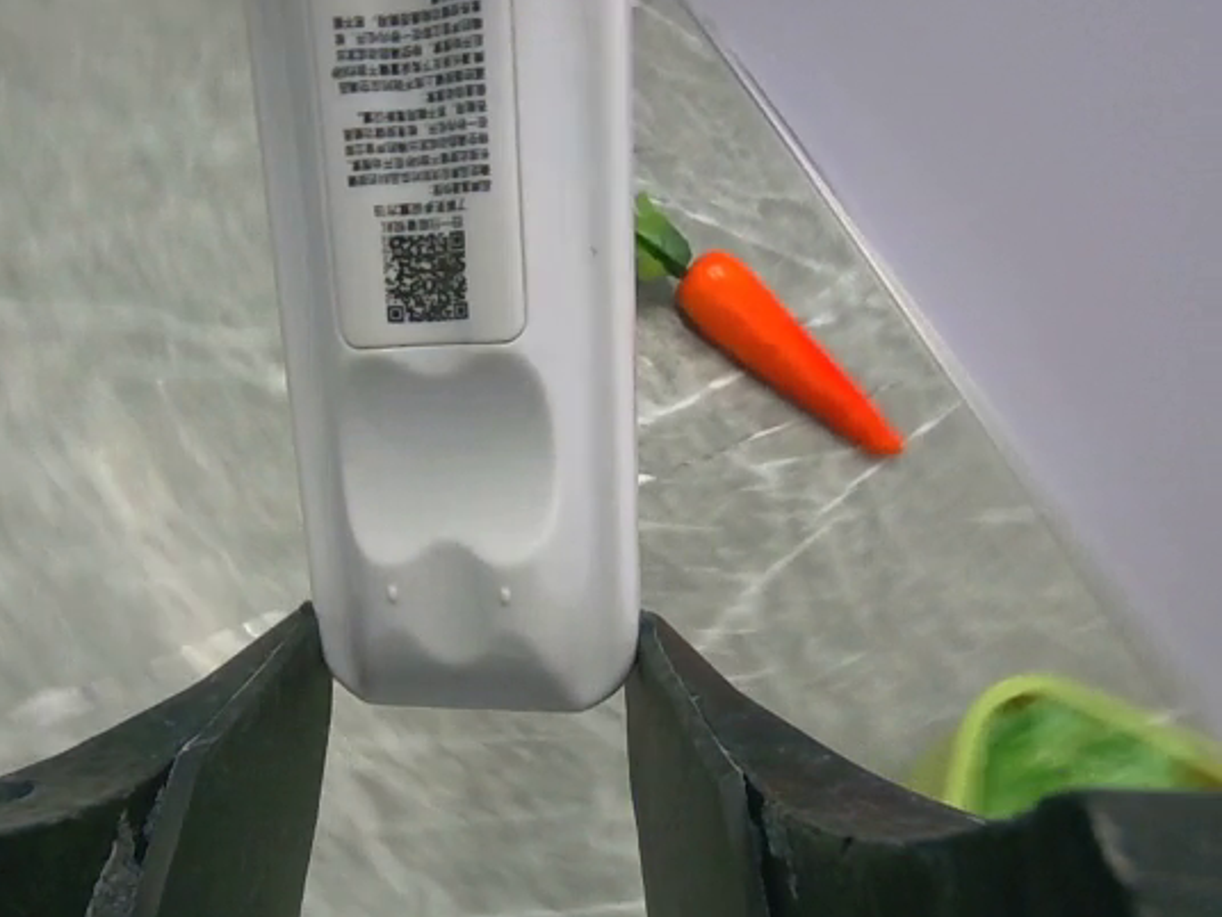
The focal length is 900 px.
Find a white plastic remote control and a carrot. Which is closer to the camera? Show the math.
White plastic remote control: pixel (443, 117), depth ~ 10.6 cm
Carrot: pixel (723, 297), depth ~ 53.5 cm
Comparison: 10.6 < 53.5
Closer: white plastic remote control
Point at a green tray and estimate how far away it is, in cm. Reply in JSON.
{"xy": [951, 772], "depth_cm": 38.6}
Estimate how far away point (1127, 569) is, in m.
0.60
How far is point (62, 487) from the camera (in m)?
0.38
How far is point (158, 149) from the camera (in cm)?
47.6
